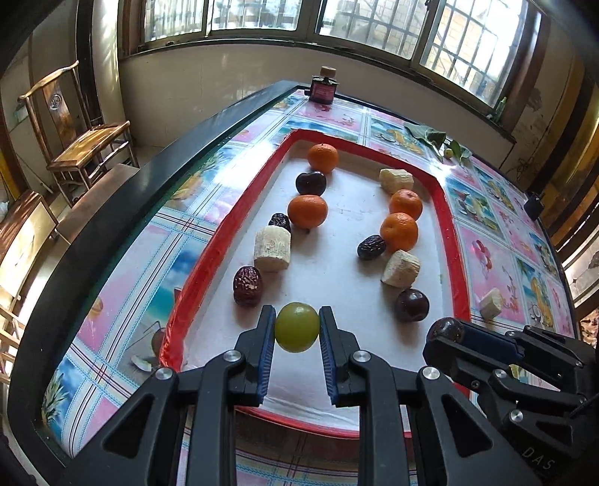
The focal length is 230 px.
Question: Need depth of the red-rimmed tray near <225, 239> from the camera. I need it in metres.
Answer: 0.163 m.

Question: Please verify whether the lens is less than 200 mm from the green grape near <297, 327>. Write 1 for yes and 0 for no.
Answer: 1

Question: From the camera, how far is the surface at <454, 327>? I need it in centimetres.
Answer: 10.7 cm.

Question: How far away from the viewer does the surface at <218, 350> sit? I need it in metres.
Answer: 0.134 m.

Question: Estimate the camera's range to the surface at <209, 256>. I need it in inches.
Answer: 5.7 in.

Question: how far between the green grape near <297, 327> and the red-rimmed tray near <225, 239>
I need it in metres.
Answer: 0.090 m.

